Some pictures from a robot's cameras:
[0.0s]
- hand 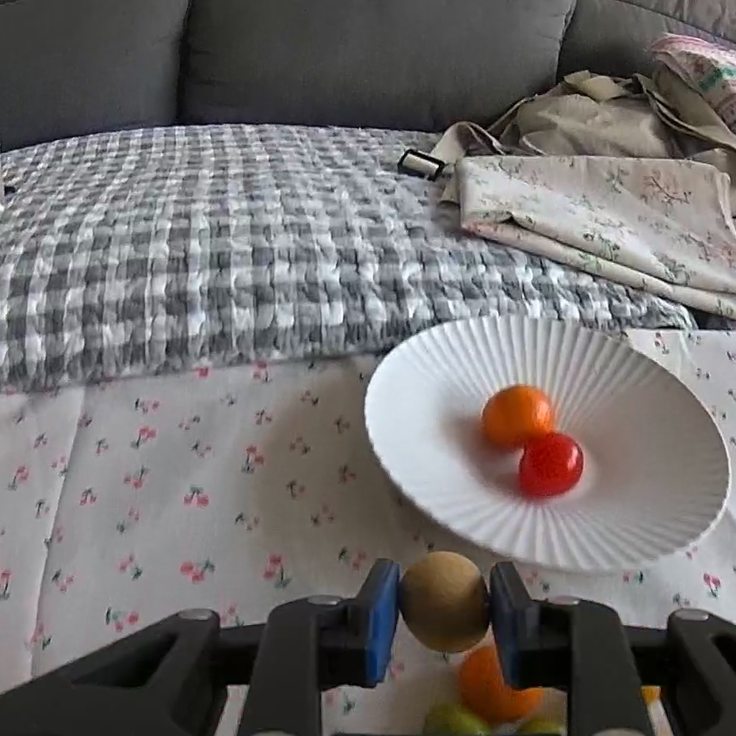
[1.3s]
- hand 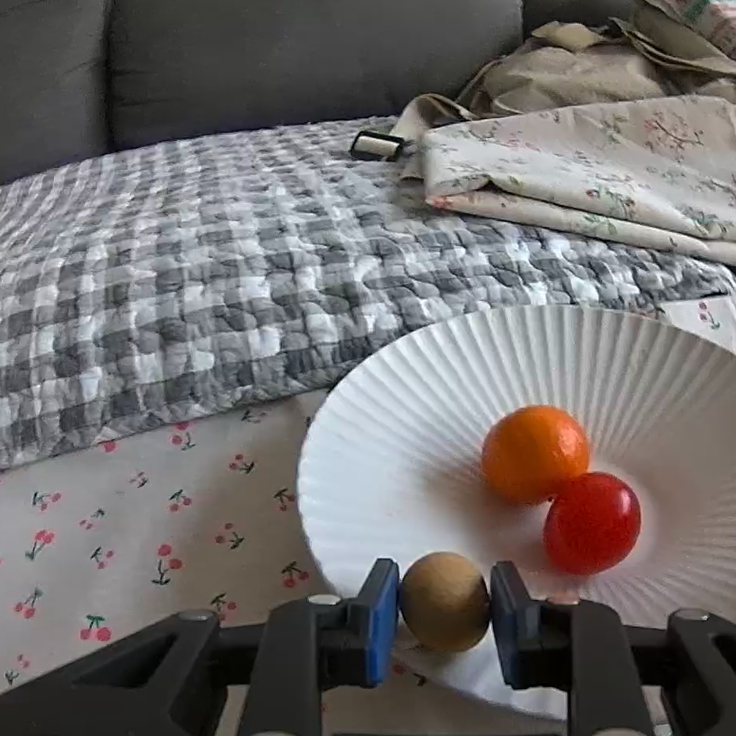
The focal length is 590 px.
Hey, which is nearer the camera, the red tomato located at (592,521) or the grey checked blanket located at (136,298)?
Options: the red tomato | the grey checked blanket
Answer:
the red tomato
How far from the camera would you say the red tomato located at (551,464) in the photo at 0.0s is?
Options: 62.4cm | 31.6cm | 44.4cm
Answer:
31.6cm
